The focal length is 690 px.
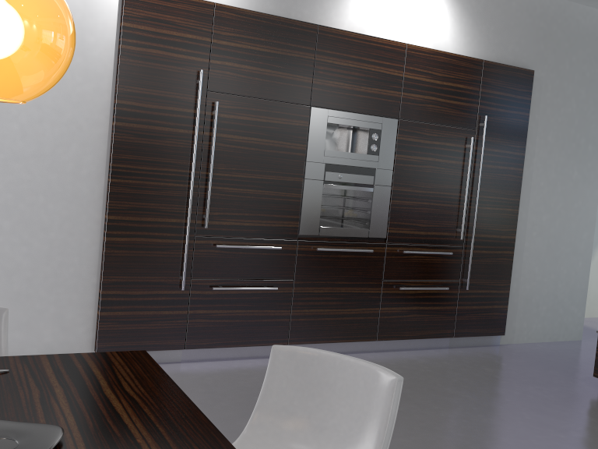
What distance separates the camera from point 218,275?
16.2ft

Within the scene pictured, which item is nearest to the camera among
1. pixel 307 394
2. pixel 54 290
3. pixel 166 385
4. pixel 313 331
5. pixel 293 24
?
pixel 166 385

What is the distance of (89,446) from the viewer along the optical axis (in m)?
1.57

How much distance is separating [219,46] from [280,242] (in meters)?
1.47

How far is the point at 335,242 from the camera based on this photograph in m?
5.33

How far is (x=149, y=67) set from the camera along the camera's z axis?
4538mm

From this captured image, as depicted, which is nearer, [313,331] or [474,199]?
[313,331]

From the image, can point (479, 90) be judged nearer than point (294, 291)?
No

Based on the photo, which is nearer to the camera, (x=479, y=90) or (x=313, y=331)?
(x=313, y=331)

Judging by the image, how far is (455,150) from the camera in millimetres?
5748

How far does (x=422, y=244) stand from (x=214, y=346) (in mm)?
1915

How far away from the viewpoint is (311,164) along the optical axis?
5151 mm

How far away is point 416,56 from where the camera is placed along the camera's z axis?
5459mm

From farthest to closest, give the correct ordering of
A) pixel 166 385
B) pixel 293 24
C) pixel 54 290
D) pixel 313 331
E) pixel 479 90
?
pixel 479 90 → pixel 313 331 → pixel 293 24 → pixel 54 290 → pixel 166 385

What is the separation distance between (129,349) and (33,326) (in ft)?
2.05

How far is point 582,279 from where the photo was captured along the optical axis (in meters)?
6.71

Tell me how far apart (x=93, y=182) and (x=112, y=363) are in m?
2.56

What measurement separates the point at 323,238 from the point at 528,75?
2441mm

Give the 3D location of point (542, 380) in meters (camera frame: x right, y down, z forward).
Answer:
(1.86, 1.19, 5.24)

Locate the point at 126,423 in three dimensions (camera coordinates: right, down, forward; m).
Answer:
(-0.42, 0.49, 1.72)

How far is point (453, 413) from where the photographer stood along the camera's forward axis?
14.2ft

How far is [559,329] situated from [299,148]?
3.36 meters

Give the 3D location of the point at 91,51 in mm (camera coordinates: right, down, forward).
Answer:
(-1319, -1099, 4425)
